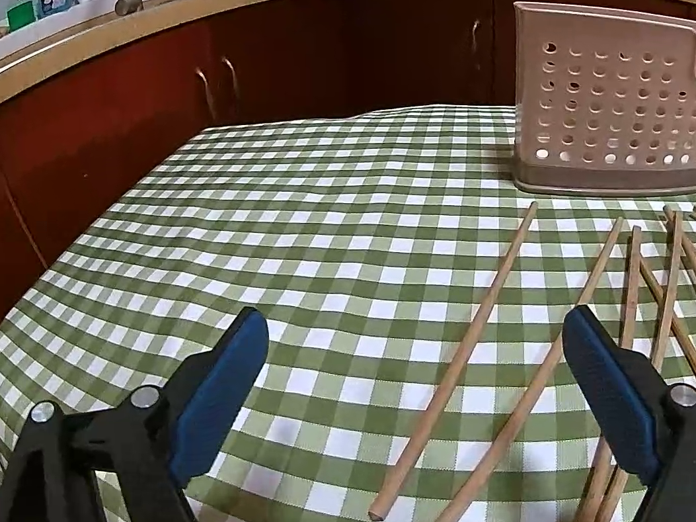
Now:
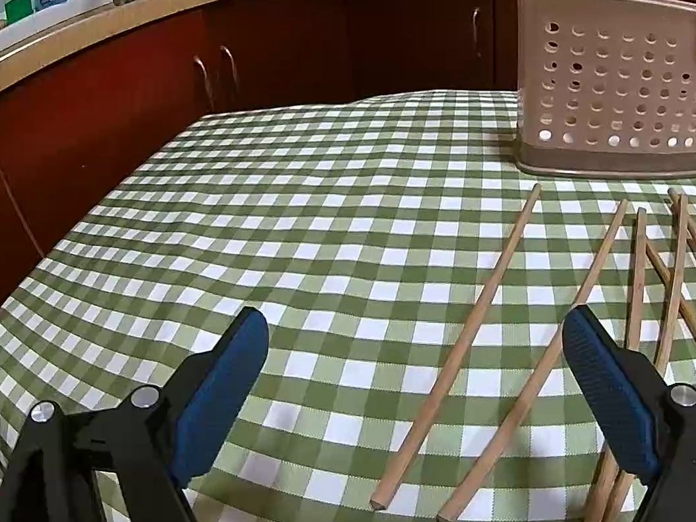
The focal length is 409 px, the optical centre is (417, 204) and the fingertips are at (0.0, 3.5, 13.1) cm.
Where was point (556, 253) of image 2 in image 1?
[552, 271]
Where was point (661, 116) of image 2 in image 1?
[657, 133]
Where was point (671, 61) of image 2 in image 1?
[668, 80]
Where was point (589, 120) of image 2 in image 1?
[586, 138]
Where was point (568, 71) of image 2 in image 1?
[565, 90]
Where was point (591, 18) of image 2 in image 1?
[588, 38]
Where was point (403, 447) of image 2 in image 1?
[400, 461]
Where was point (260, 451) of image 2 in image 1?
[262, 464]
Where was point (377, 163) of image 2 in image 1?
[377, 180]
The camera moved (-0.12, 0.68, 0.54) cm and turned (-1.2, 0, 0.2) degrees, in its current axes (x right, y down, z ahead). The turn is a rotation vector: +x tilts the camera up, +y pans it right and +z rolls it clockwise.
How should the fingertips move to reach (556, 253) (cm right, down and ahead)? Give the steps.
Match in image 1: (552, 271)
Lens distortion: small
With the camera's turn undone = (552, 271) rotated by (1.2, 0, -0.2) degrees = (552, 262)
Disparity in y = 262 - 253 = 9 px, too small to triangulate
Depth by eye: about 24.2 cm
Right of the camera: about 8.7 cm
Down from the camera: about 3.0 cm
From the fingertips = (right, down, depth) - fingertips = (8.7, 3.0, 24.2) - (0.0, 3.5, 13.1) = (8.7, -0.5, 11.1) cm
Between the fingers? no
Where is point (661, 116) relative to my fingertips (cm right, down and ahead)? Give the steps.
Match in image 1: (657, 133)
Lens distortion: too large to triangulate
Depth by eye: about 27.4 cm
Right of the camera: about 19.1 cm
Down from the camera: about -6.9 cm
From the fingertips = (right, down, depth) - fingertips = (19.1, -6.9, 27.4) - (0.0, 3.5, 13.1) = (19.1, -10.4, 14.3) cm
Between the fingers? no
